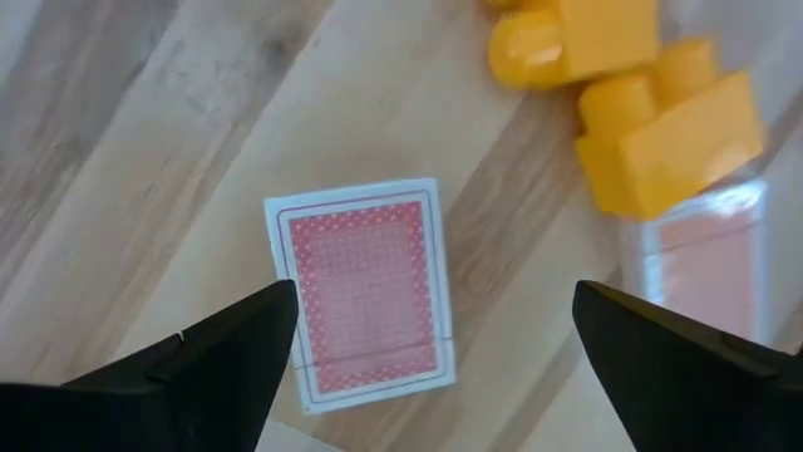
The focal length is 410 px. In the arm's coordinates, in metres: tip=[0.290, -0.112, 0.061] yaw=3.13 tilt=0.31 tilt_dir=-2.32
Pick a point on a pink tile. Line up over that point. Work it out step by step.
Pink tile: pixel (364, 291)
Where the gripper would land: (401, 261)
Offset right in the picture ≈ -0.015 m
Offset up in the picture ≈ -0.011 m
Picture right, in the arm's axes = (cos(yaw), sin(yaw)) = (cos(3.13), sin(3.13)) = (-1.000, 0.012)
Picture up, in the arm's axes = (-sin(yaw), cos(yaw)) = (-0.012, -1.000)
Move = offset right * picture right + offset up * picture up = -0.015 * (-1.000, 0.012) + (-0.011) * (-0.012, -1.000) = (0.015, 0.011) m
Target = tip + move = (0.290, -0.112) + (0.015, 0.011) = (0.305, -0.101) m
Length of the move = sqrt(0.015^2 + 0.011^2) = 0.019 m
Lined up to begin with (within 0.02 m)? 0.019 < 0.02, so yes
